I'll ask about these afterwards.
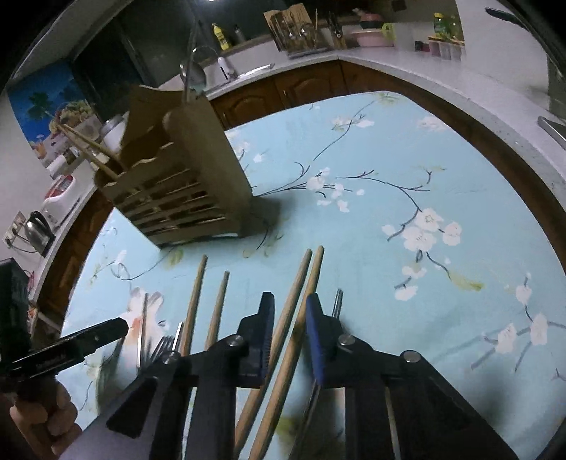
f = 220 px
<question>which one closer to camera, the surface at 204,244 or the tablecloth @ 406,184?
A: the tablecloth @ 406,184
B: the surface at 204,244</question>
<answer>A</answer>
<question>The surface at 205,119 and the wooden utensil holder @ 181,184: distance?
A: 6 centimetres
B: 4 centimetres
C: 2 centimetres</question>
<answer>A</answer>
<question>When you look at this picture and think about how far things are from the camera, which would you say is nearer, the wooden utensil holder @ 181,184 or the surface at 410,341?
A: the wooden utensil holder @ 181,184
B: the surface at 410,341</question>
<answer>B</answer>
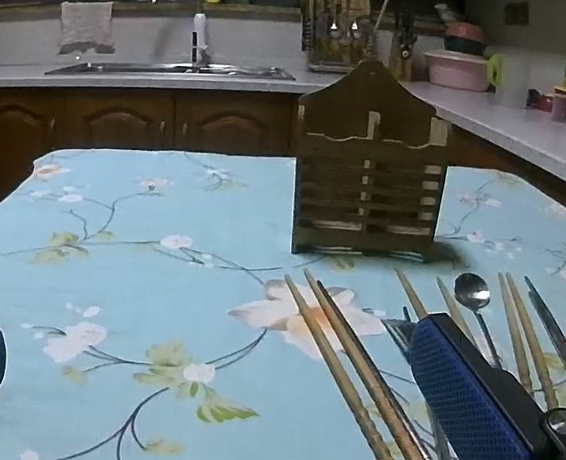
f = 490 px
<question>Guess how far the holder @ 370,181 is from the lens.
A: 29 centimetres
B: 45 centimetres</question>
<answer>B</answer>
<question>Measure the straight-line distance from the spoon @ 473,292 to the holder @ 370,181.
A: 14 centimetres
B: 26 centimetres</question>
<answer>A</answer>
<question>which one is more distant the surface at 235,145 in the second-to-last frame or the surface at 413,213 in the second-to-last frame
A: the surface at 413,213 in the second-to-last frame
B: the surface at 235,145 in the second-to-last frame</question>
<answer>B</answer>
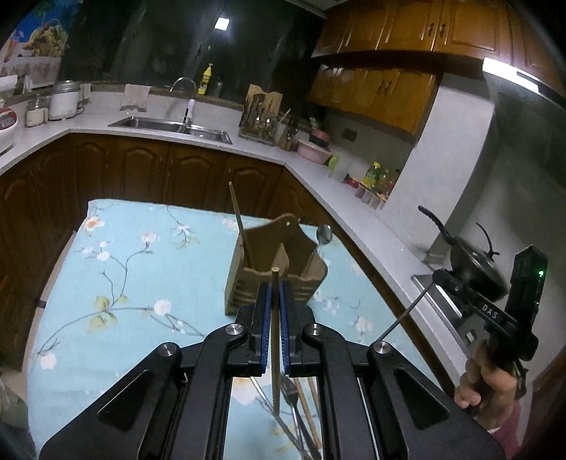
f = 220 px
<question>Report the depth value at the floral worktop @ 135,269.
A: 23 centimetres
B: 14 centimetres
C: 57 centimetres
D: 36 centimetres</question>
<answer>D</answer>
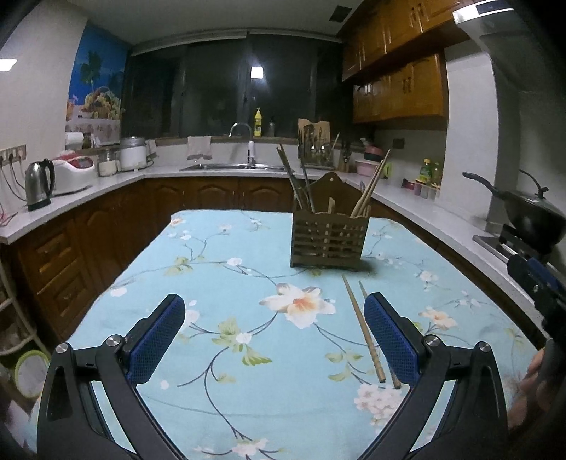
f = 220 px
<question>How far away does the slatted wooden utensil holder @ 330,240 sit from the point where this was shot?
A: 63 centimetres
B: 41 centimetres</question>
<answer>B</answer>
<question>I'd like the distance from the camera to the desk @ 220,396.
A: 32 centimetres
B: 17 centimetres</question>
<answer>B</answer>
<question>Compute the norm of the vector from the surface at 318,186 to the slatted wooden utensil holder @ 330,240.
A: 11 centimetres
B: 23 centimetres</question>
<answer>A</answer>
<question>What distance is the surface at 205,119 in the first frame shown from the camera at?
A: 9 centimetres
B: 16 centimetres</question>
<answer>B</answer>
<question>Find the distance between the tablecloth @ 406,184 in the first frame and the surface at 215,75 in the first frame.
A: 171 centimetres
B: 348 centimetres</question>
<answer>A</answer>
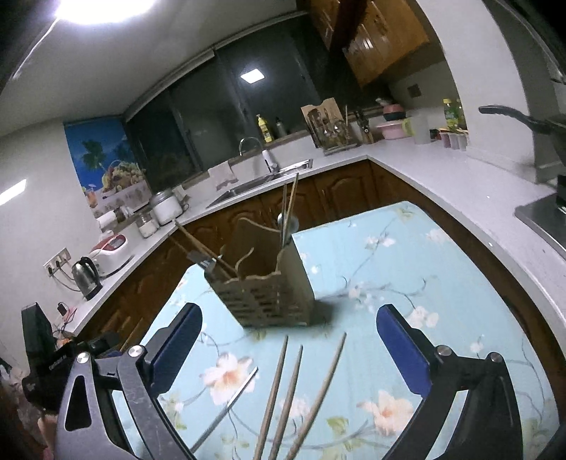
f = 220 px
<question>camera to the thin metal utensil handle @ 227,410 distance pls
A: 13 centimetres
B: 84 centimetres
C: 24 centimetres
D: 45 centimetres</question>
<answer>C</answer>
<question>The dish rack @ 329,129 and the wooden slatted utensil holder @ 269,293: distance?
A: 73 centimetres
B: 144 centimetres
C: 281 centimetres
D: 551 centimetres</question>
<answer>B</answer>
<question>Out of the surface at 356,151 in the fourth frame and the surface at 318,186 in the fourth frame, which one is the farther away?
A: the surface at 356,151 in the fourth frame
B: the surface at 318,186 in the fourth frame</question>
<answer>A</answer>
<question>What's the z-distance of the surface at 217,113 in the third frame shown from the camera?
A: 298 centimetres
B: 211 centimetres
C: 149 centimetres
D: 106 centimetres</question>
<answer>C</answer>
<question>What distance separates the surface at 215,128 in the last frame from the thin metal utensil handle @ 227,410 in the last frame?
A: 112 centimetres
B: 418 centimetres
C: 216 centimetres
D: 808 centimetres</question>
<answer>C</answer>
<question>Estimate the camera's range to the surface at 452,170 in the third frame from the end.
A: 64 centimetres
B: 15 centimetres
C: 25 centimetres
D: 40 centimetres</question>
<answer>A</answer>
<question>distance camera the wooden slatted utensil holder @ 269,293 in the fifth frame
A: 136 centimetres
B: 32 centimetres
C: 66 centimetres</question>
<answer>B</answer>
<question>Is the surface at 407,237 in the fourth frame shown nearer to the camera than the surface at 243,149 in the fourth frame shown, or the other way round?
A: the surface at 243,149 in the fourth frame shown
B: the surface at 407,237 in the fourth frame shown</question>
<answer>B</answer>
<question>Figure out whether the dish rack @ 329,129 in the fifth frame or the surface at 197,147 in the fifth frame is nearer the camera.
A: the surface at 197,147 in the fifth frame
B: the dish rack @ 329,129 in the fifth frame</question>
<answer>B</answer>
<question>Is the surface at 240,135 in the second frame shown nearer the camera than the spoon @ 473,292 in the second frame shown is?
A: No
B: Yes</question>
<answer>A</answer>
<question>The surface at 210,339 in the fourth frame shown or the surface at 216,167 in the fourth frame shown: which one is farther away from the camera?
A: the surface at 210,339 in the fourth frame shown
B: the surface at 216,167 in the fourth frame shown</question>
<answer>B</answer>
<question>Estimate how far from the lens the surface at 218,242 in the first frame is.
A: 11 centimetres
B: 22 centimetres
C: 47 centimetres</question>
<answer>B</answer>
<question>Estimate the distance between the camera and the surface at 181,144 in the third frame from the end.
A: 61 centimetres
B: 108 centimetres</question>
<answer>B</answer>
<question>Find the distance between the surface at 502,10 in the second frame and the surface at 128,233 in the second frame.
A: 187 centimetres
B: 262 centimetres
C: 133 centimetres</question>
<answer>A</answer>
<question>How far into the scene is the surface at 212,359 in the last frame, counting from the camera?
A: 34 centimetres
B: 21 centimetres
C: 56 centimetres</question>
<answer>A</answer>
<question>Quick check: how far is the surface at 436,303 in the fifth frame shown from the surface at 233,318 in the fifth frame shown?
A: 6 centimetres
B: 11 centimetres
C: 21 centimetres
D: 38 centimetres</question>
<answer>D</answer>
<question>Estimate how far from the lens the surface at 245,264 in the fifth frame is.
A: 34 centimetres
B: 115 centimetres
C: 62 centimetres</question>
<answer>A</answer>
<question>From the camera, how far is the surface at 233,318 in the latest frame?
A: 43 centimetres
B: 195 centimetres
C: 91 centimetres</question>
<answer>A</answer>
